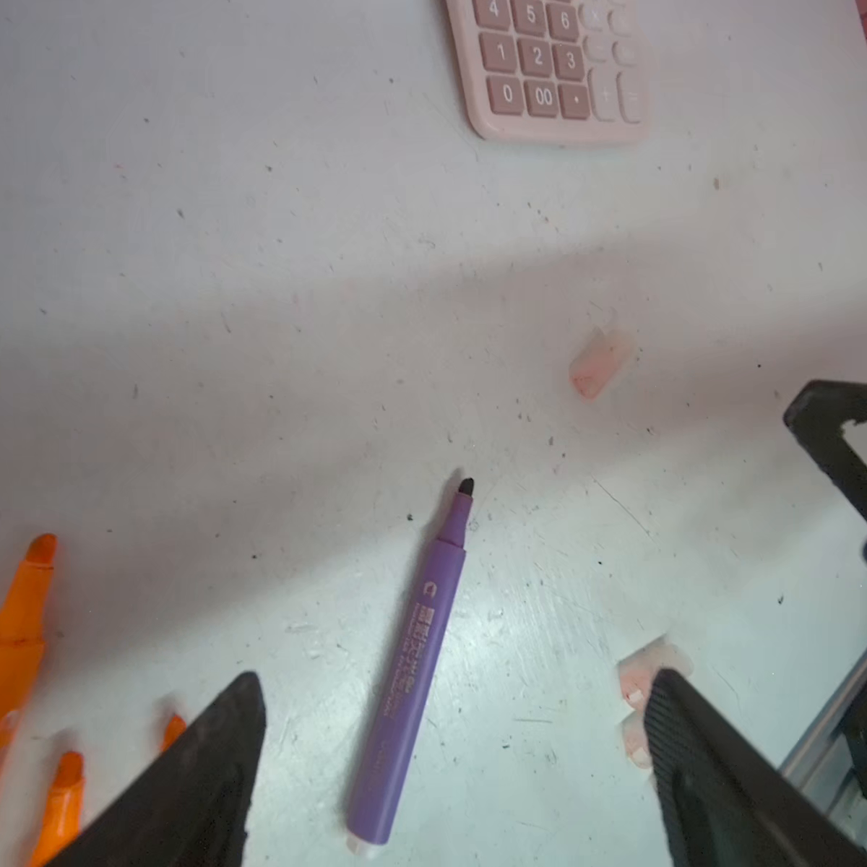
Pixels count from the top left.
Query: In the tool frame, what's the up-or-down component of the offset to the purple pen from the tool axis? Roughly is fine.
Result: 83 mm down
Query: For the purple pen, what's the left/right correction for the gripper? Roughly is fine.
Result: 24 mm left
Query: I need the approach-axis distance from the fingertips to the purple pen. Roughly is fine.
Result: 36 mm
